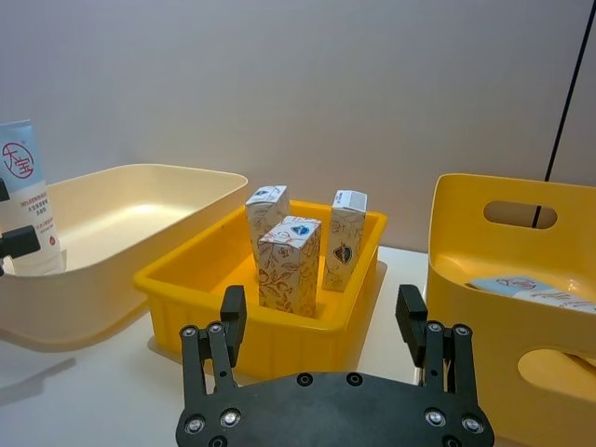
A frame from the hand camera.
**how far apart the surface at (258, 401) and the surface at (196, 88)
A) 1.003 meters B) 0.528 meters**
B

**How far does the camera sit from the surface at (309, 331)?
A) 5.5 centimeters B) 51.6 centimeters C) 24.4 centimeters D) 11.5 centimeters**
C

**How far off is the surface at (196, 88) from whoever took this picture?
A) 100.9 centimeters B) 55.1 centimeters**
B

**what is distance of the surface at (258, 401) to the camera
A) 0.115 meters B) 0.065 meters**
A

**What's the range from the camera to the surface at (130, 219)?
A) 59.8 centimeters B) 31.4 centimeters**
A

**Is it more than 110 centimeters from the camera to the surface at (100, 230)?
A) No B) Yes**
A

